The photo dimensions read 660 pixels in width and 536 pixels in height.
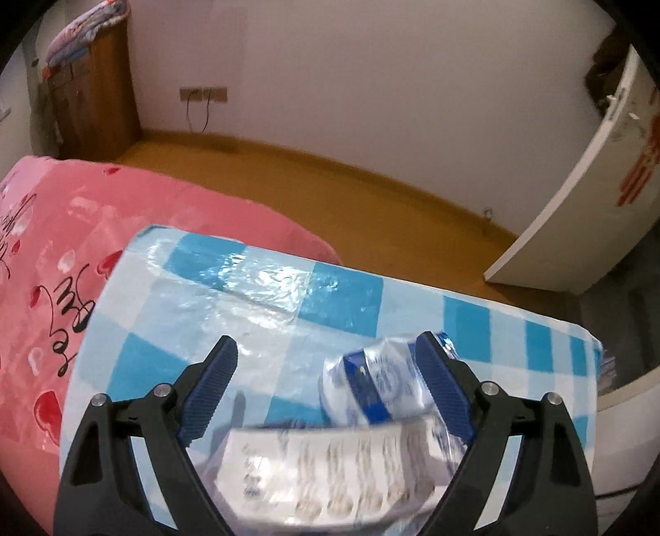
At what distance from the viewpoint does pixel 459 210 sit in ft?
3.875

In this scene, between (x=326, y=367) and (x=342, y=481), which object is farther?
(x=326, y=367)

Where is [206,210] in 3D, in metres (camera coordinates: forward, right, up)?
(0.360, -0.189, 0.093)

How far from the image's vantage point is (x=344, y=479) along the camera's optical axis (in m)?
0.085

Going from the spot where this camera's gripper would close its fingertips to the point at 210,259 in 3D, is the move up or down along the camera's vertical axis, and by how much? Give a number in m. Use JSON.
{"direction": "up", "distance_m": 0.042}

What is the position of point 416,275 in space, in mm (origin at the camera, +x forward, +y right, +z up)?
(988, 365, -25)

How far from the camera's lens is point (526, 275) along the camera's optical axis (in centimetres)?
93.4

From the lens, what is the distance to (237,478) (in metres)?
0.080

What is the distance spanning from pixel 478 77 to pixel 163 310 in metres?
1.157

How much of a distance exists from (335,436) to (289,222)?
0.331 metres

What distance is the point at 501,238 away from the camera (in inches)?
47.25

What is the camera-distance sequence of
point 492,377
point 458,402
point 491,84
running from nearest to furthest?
1. point 458,402
2. point 492,377
3. point 491,84

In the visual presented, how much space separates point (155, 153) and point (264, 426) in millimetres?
1702

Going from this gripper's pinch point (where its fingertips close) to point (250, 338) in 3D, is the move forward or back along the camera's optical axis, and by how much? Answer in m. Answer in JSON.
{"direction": "forward", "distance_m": 0.027}

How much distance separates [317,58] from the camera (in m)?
0.780

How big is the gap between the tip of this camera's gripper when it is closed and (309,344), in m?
0.038

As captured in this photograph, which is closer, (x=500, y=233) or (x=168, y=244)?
(x=168, y=244)

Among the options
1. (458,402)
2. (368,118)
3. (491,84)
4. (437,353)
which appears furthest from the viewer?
(368,118)

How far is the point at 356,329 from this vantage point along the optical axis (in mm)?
175

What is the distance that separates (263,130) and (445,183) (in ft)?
3.163

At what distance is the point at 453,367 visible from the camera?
79 millimetres

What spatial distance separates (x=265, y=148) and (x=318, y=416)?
53.21 inches

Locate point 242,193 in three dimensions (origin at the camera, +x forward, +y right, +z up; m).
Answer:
(1.091, -0.389, 0.351)

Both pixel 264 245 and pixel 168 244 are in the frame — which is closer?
pixel 168 244

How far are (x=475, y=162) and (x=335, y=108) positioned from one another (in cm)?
68.7

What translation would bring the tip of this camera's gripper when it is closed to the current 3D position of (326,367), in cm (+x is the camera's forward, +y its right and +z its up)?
(2.6, 0.0, -3.0)

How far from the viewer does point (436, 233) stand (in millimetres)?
1131
